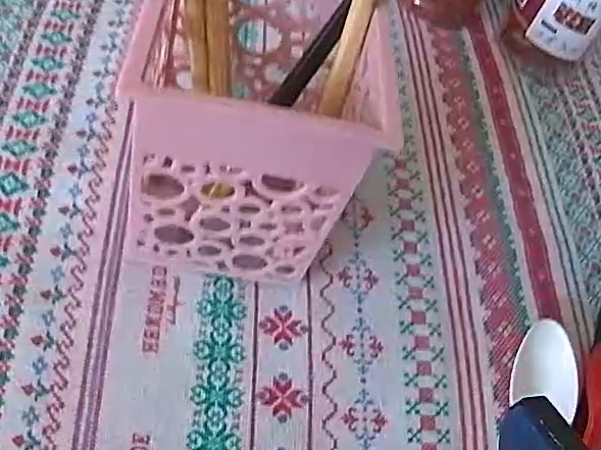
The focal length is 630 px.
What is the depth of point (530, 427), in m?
0.095
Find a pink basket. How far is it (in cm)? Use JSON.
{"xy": [240, 186], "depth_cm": 19.3}
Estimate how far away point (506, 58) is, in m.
0.358
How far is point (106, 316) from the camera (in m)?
0.228
